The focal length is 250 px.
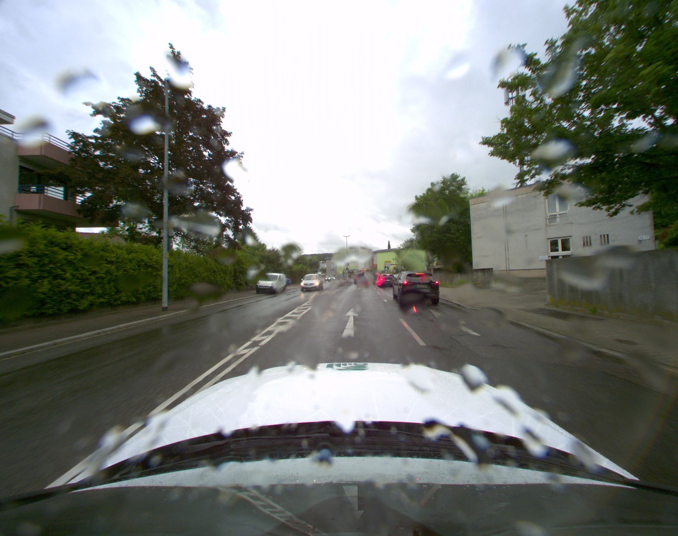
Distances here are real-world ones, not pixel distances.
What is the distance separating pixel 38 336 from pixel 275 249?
30858 mm

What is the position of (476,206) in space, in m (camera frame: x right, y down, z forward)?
(14.51, -6.42, 27.67)

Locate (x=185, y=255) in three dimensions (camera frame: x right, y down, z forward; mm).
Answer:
(-9456, -680, 15159)

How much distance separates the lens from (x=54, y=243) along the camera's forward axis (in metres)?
8.57

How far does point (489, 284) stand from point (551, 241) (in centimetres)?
1185

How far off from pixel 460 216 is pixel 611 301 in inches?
1009

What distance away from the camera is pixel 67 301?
8655 millimetres

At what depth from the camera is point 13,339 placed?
6407 millimetres

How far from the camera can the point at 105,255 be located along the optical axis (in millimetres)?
10019

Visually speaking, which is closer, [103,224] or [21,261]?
[21,261]

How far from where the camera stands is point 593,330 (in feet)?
19.3

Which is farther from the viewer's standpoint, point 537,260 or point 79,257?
point 537,260

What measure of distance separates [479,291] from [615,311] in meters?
9.44

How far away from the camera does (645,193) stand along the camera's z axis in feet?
31.1

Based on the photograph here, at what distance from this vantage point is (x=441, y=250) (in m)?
37.2

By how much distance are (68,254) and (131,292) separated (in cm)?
294

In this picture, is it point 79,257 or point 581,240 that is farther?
point 581,240

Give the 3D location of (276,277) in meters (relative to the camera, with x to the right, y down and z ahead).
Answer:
(-6.05, 1.00, 22.81)

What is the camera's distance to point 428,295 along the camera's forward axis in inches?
445

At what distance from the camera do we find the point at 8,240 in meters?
7.36

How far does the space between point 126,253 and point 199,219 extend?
7722 millimetres

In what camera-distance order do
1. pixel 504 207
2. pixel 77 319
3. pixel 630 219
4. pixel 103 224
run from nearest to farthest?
pixel 77 319 → pixel 103 224 → pixel 630 219 → pixel 504 207

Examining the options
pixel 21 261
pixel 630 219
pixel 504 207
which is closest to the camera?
pixel 21 261
